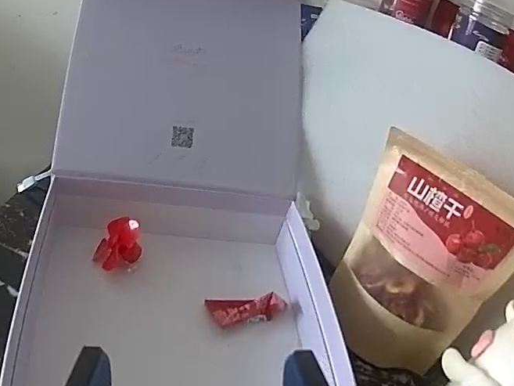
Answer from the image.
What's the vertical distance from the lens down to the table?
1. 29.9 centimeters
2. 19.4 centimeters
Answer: 1
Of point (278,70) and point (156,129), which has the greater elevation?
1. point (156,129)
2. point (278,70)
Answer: 2
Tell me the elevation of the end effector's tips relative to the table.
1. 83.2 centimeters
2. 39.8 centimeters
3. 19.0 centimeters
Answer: 3
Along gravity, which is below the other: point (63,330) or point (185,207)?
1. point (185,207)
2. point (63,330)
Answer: 2
